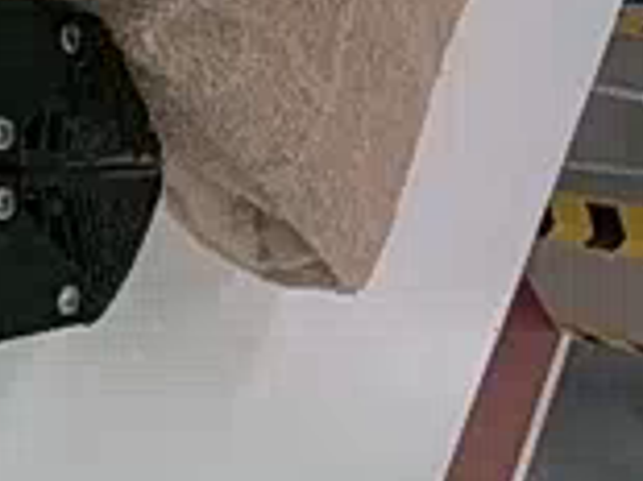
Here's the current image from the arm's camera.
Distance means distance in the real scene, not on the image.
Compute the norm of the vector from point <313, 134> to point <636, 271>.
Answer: approx 2226 millimetres
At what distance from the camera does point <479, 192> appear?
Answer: It's about 401 millimetres away.
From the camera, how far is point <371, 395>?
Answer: Estimated at 355 millimetres.
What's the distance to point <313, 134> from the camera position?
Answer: Maybe 209 millimetres.
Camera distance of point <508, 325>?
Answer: Point <508, 325> sits about 2658 millimetres away.
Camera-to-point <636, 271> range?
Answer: I'd estimate 2274 millimetres.
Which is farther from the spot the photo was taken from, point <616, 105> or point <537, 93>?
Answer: I think point <616, 105>.
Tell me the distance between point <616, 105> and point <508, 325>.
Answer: It's about 758 millimetres.
